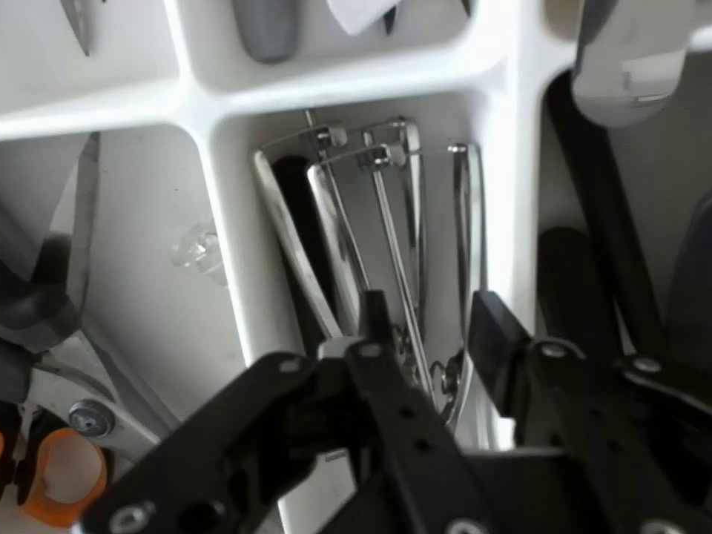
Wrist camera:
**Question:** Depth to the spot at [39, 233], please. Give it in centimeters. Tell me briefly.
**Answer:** Looking through the camera, the spot at [39, 233] is about 23.0 cm away.

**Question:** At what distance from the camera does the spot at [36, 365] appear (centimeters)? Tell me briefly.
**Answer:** The z-distance from the camera to the spot at [36, 365] is 20.6 cm.

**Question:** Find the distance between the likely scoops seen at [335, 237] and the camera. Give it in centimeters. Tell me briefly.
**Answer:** The likely scoops seen at [335, 237] appears at a camera distance of 19.5 cm.

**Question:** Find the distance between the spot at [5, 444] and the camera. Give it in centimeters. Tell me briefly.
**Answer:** The distance from the camera to the spot at [5, 444] is 24.2 cm.

